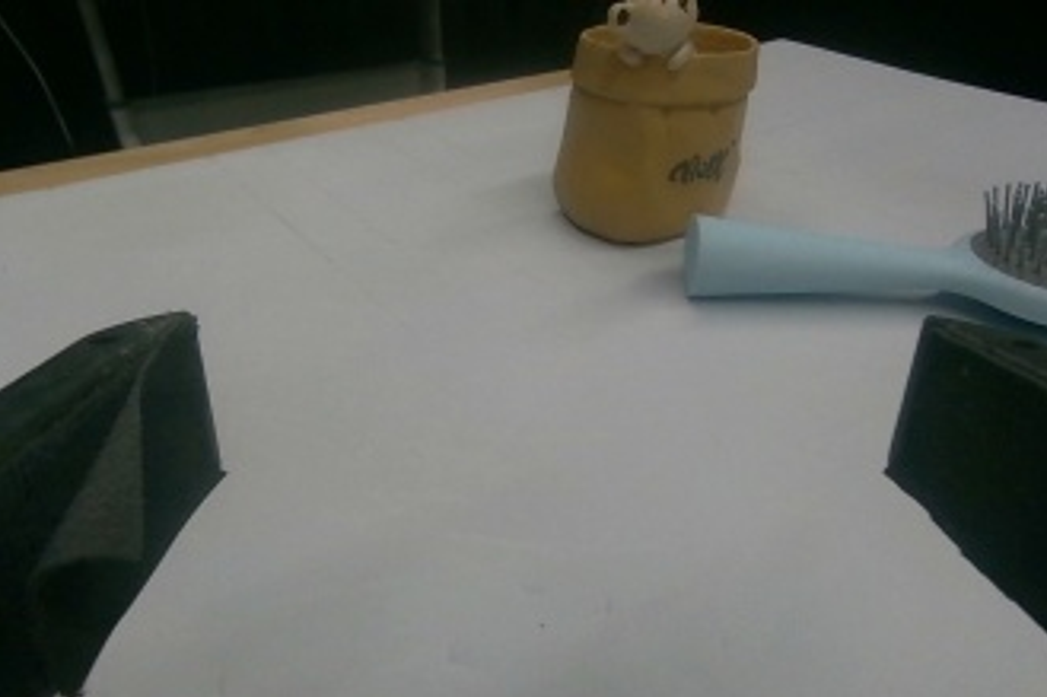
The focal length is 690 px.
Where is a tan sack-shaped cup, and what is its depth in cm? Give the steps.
Pixel: (647, 160)
Opposite edges: (567, 115), (740, 147)
Size in pixels = sqrt((740 - 567)^2 + (147 - 115)^2) = 176 px
Physical size ≈ 7.5 cm
Depth = focal length * physical size / size in pixels = 690 * 7.5 / 176 = 29.4 cm
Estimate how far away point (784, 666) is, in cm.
14.6
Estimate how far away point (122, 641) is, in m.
0.148
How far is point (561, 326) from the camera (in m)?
0.250
